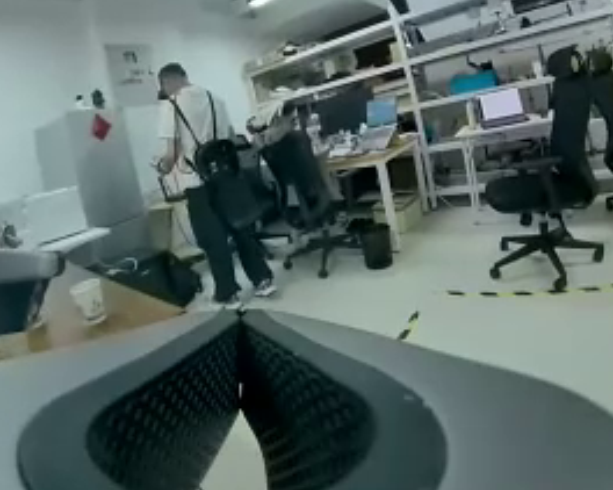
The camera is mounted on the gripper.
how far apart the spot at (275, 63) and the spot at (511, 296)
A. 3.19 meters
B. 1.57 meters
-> A
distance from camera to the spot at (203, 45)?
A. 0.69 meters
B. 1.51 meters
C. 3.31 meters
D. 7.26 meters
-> C
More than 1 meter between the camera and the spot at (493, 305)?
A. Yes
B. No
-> A
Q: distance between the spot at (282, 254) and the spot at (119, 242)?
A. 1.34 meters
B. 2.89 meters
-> A
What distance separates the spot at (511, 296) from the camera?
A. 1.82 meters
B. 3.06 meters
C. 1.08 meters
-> A
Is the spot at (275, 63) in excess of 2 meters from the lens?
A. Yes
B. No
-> A
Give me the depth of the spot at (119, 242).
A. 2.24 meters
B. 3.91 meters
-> A
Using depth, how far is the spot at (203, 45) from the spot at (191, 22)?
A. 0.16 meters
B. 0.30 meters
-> B
